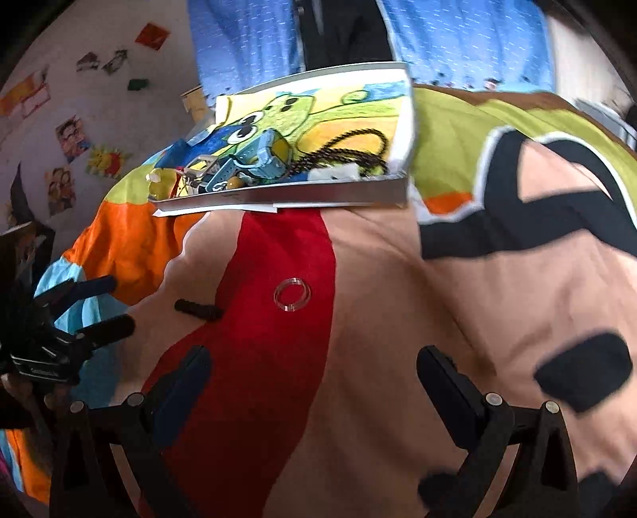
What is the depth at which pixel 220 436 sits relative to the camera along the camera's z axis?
0.114 meters

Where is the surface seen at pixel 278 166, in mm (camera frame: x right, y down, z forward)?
(-35, -108, 219)

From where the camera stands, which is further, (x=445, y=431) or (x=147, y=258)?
(x=147, y=258)

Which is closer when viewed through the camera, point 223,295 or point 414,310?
point 414,310

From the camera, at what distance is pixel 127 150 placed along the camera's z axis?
1417mm

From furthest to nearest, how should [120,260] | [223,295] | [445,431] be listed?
[120,260]
[223,295]
[445,431]

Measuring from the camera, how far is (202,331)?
195 millimetres

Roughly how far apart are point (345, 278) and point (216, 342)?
0.382ft

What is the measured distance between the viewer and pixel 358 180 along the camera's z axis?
0.167 m

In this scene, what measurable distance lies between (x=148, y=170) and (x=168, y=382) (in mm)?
643

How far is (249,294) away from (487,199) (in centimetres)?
22.6

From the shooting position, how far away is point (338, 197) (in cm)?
19.8

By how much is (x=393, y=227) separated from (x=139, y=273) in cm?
28.7

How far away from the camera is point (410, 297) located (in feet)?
0.535

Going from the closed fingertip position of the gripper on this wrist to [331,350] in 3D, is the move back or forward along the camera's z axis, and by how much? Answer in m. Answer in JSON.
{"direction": "forward", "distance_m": 0.029}

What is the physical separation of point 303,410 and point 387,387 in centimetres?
5.0

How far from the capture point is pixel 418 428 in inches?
3.84

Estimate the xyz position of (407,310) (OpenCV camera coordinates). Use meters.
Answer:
(0.063, 0.023, 0.157)

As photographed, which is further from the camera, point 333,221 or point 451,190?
point 333,221

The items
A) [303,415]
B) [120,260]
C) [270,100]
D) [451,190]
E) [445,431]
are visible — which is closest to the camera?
[445,431]

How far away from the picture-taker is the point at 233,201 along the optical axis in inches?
9.54

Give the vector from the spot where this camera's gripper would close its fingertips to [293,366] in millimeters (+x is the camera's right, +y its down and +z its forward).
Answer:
(-15, 22, 25)

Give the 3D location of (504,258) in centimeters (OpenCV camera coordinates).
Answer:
(14.9, -1.5, 14.9)

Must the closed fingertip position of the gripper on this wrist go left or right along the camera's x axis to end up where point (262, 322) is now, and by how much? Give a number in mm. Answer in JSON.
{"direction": "left", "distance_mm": 43}

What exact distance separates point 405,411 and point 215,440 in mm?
108

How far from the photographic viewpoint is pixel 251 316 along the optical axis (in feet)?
0.646

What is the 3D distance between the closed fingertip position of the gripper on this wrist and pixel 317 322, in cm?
5.0
